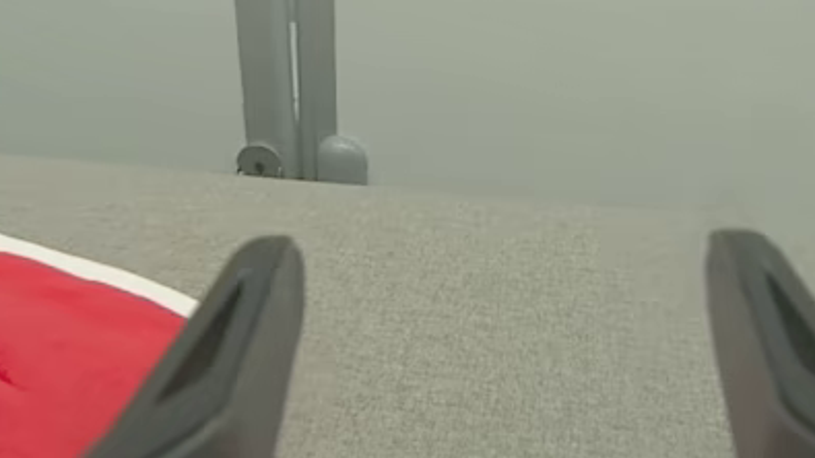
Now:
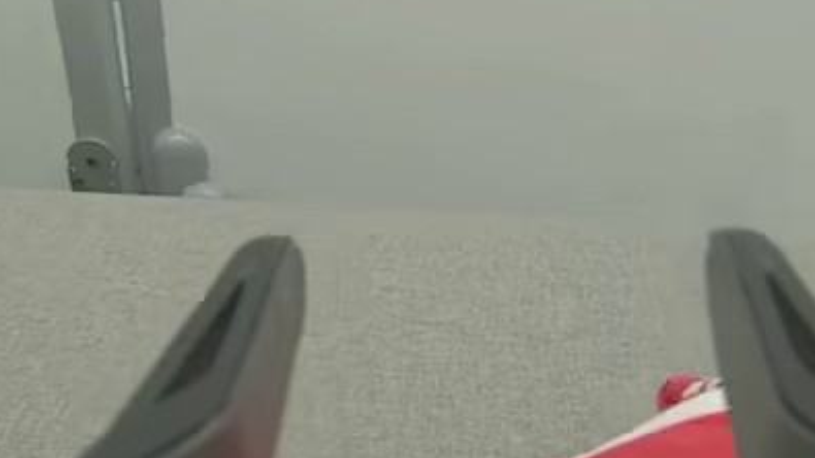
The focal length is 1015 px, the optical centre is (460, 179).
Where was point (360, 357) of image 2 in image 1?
[569, 334]
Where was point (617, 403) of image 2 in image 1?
out of view
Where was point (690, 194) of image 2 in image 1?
out of view
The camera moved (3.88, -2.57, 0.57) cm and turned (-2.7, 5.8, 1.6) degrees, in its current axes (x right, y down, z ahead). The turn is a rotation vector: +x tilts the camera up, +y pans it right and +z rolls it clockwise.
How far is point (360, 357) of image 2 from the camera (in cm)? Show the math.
Match in image 1: (569, 334)
Lens distortion: small
Without the rotation = (569, 334) rotated by (2.7, -5.8, -1.6) degrees = (469, 283)
Shift in x = 469 - 360 = 109 px
Pixels from centre = 469 - 460 = 9 px
Depth = (focal length · move right - pixels from centre · move ahead) / shift = (1015 · 3.88 - 9 · 0.57) / 109 = (3938.2 - 5.13) / 109 = 3933.07 / 109 = 36.1 cm
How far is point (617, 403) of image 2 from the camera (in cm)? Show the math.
Match in image 1: out of view, so can't triangulate
Depth ≈ 34.9 cm
